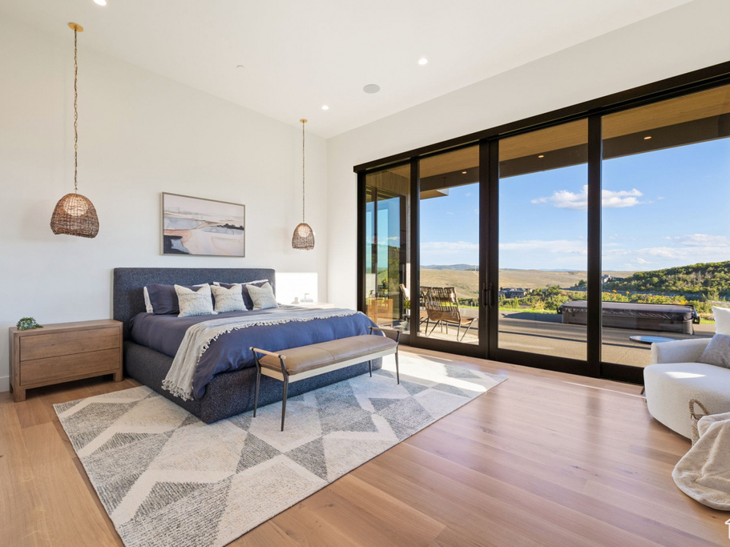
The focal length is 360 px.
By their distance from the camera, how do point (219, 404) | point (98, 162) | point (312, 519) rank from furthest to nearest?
1. point (98, 162)
2. point (219, 404)
3. point (312, 519)

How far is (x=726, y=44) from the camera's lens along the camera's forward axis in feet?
10.3

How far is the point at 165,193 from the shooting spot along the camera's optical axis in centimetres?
422

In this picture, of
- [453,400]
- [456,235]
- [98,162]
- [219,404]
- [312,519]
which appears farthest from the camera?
[456,235]

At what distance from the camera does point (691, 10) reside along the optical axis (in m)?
3.26

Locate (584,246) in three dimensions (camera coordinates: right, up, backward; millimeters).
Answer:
(2308, 289, -3888)

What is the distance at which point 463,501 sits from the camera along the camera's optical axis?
1.72 meters

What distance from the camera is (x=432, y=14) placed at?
3.32 metres

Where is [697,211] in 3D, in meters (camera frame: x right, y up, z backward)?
(3.02, 0.56, -3.39)

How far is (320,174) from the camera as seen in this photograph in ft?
20.7

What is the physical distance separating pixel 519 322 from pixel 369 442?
110 inches

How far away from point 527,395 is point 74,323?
430 centimetres

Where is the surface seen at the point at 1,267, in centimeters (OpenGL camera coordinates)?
(-330, 6, -311)

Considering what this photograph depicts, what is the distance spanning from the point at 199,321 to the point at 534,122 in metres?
4.09

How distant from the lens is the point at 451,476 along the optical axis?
6.35 ft

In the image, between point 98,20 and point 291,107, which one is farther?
point 291,107

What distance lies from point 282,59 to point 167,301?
2.98 metres

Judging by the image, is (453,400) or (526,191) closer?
(453,400)

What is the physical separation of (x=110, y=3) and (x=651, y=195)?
208 inches

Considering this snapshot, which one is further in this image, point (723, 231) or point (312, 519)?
point (723, 231)

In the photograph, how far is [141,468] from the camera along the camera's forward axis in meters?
1.91

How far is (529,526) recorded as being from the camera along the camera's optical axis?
1562 millimetres

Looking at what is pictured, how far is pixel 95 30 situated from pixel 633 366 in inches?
243
